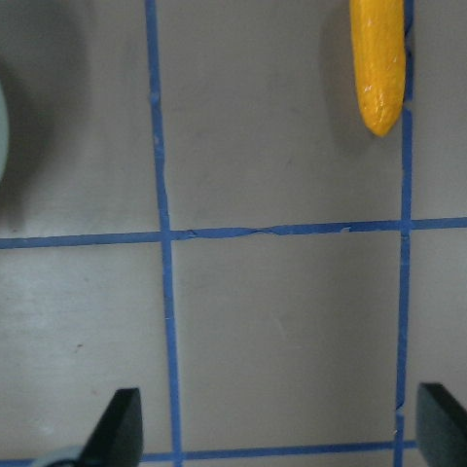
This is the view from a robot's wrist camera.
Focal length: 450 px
How do I reposition the tool tip sideways and up or down so it's aimed at the corn at x=379, y=63? Use metres. Right: 0.105 m; up: 0.182 m.
Along the gripper's axis, how far is the corn at x=379, y=63 ahead of the jaws? Use metres. 0.241 m.
